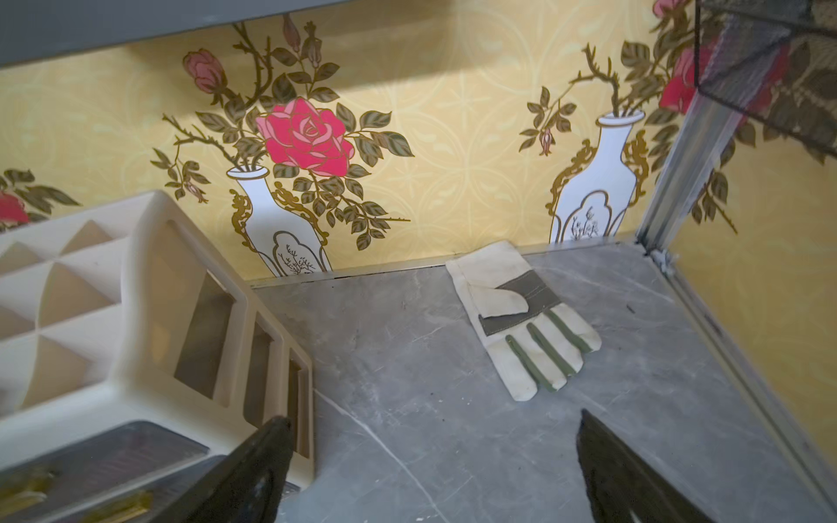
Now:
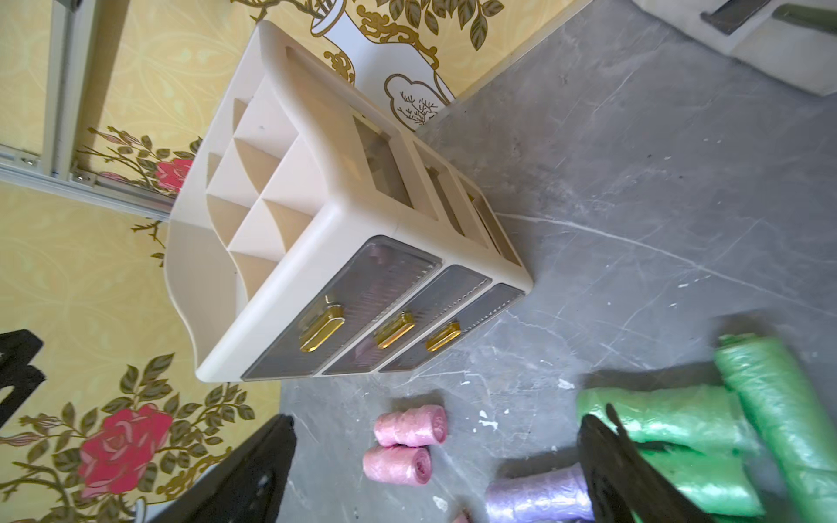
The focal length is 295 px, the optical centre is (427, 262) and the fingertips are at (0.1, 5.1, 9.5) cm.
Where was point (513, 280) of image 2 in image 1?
[290, 475]
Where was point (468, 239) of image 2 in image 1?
[254, 426]
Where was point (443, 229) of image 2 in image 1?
[228, 416]
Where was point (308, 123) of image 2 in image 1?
[135, 301]
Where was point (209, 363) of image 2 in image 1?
out of view
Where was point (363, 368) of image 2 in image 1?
out of view
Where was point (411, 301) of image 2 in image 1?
[153, 483]
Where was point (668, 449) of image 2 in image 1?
out of view
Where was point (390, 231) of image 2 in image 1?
[160, 419]
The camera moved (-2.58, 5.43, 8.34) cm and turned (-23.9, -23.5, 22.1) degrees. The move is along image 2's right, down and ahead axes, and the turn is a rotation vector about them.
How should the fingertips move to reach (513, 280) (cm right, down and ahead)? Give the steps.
In image 1: (290, 475)
Lens distortion: small, but non-square pixels can throw off triangulation
Depth by eye: about 29.4 cm
Right of the camera = (x - centre x) * depth / focal length = (513 - 427) * 29.4 / 295 = 8.6 cm
Down from the camera = (y - centre y) * depth / focal length = (280 - 262) * 29.4 / 295 = 1.8 cm
Offset = (right, down, depth) - fingertips = (8.6, 1.8, 29.4) - (0.1, 5.1, 9.5) = (8.5, -3.3, 19.9) cm
Between the fingers? no
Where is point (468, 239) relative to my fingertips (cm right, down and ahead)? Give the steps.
In image 1: (254, 426)
Lens distortion: small, but non-square pixels can throw off triangulation
Depth by eye: about 24.8 cm
Right of the camera = (x - centre x) * depth / focal length = (468 - 427) * 24.8 / 295 = 3.4 cm
Down from the camera = (y - centre y) * depth / focal length = (239 - 262) * 24.8 / 295 = -1.9 cm
Offset = (right, down, depth) - fingertips = (3.4, -1.9, 24.8) - (0.1, 5.1, 9.5) = (3.3, -7.0, 15.3) cm
Between the fingers? no
